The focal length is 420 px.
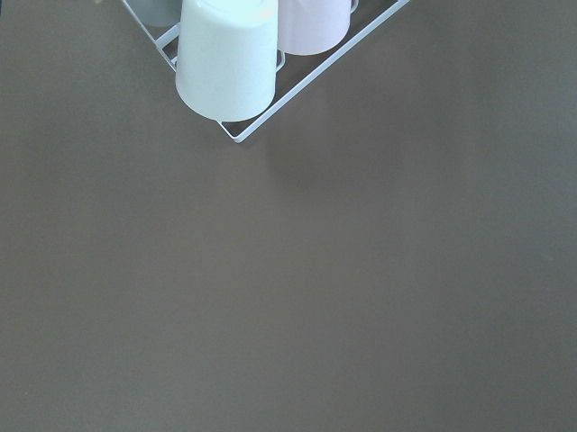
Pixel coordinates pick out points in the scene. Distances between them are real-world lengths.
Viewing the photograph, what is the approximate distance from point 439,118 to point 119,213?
0.318 metres

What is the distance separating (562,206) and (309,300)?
238 mm

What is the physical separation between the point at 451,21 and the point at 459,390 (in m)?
0.336

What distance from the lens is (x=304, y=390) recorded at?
1.225ft

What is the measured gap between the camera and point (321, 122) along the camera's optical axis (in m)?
0.398

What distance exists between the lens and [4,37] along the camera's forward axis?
442 millimetres

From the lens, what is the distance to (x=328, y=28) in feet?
0.949

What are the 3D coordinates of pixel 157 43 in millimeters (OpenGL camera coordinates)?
(-131, 175, -417)

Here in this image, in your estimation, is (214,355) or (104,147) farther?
(104,147)

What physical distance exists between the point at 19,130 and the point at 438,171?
419 millimetres

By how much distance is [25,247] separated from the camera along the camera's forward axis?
0.415m

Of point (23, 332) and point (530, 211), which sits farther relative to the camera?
point (23, 332)

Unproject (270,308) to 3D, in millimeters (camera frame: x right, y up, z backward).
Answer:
(-17, -82, -385)

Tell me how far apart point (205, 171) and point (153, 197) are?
56 millimetres

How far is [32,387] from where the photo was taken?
1.308 feet

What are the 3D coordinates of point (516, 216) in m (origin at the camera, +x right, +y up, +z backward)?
(0.201, 0.002, -0.371)

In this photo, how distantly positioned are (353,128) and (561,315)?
0.244 m

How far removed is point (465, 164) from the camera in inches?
14.97

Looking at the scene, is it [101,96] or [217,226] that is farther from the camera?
[101,96]

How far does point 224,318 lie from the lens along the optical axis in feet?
1.272

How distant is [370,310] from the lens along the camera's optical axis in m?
0.375
